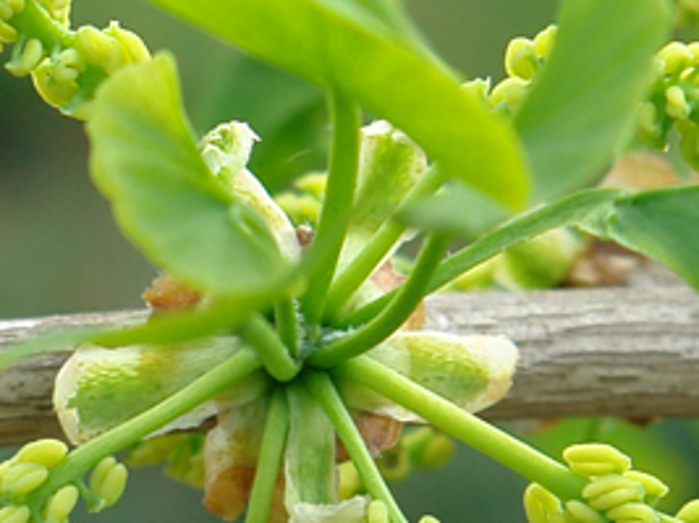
how far away is the green stem @ (462, 427) from the camera in this shot 3.3 in
Depth reading at the surface at (679, 341)? 4.2 in
Give the 3D distance separating the green stem @ (462, 427) and the surface at (679, 341). 1.1 in
Distance of the surface at (582, 343) from the lens? 4.1 in
Compute the depth of the surface at (621, 330) in camera coordinates. 4.2 in
Guess how far the surface at (85, 390) is from the lens. 3.4 in
